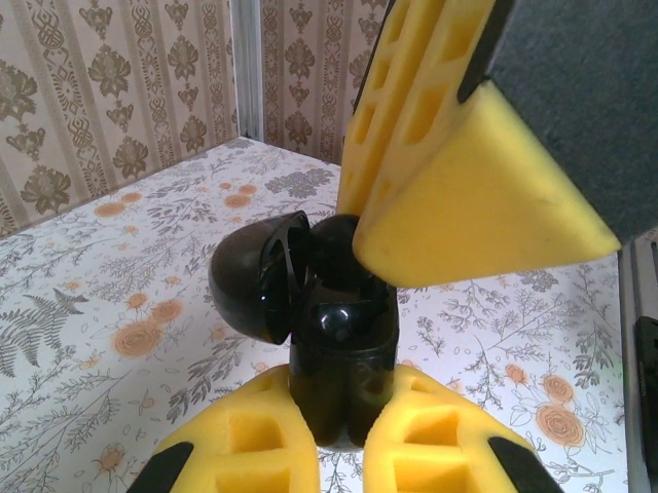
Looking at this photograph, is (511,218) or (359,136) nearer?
(511,218)

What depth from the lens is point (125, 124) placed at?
25.35 inches

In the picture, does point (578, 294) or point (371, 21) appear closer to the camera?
point (578, 294)

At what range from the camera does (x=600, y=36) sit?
50mm

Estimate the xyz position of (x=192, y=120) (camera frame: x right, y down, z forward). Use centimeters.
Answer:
(-26.6, -24.1, 75.9)

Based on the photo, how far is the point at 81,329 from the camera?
39.8 centimetres

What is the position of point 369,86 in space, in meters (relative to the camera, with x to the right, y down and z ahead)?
(0.009, -0.039, 0.096)

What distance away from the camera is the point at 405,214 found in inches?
2.54

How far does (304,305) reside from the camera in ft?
0.28

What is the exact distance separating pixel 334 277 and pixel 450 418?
1.40 inches

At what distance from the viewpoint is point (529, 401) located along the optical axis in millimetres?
367

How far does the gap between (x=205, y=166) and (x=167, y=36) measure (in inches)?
8.54

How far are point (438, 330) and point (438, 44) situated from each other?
15.64 inches

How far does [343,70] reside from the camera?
2.385 feet

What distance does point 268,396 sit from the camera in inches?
3.16

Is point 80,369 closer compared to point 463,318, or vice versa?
point 80,369

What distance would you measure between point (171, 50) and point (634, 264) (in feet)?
2.59

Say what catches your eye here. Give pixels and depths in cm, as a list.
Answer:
- open charging case (339, 329): 8.1 cm
